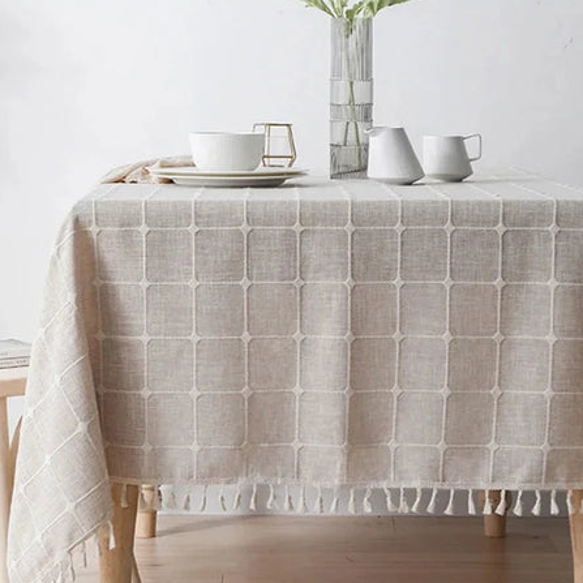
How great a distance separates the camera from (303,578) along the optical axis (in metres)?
2.34

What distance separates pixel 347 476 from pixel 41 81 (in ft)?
4.41

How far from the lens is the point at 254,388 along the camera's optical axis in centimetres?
164

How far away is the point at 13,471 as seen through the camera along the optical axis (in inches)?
75.2

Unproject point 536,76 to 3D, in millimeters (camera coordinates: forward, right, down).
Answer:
(2609, 526, -462)

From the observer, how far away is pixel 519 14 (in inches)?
102

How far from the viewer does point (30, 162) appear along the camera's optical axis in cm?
265

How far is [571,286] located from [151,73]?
131cm

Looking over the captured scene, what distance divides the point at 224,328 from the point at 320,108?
1113mm

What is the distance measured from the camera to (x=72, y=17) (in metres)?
2.60

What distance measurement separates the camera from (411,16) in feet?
8.50

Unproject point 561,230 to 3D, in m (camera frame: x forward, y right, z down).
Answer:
(1.59, 0.35, -0.08)

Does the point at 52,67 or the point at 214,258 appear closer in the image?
the point at 214,258

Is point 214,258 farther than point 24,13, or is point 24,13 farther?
point 24,13

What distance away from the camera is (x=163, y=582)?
2.32 metres

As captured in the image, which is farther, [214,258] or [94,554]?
[94,554]

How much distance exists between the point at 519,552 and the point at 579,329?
992mm

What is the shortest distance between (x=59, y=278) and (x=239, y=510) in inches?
49.5

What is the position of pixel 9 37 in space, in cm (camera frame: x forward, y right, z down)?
(261, -60, -54)

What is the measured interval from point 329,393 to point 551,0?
4.30 ft

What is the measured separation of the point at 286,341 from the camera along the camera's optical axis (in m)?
1.63
